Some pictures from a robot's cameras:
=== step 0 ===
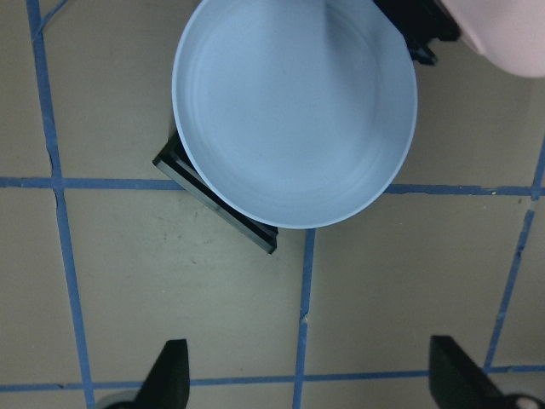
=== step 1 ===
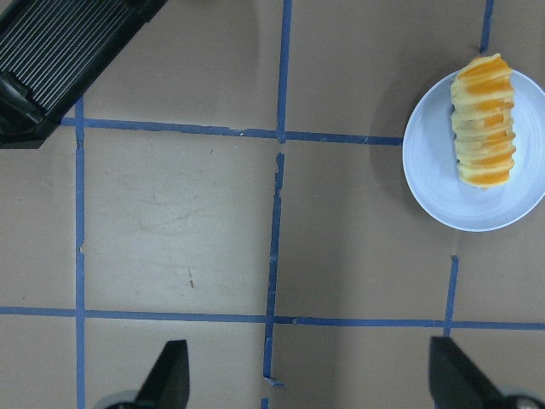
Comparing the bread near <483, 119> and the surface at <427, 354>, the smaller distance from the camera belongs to the bread near <483, 119>.
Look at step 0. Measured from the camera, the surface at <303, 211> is 33.7 cm away.
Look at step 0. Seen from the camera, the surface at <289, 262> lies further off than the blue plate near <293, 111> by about 5.8 cm.
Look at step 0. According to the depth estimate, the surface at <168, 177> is 35.0 cm from the camera.
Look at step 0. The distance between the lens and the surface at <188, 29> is 27.3 cm.
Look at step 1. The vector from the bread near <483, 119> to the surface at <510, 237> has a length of 17.8 cm.
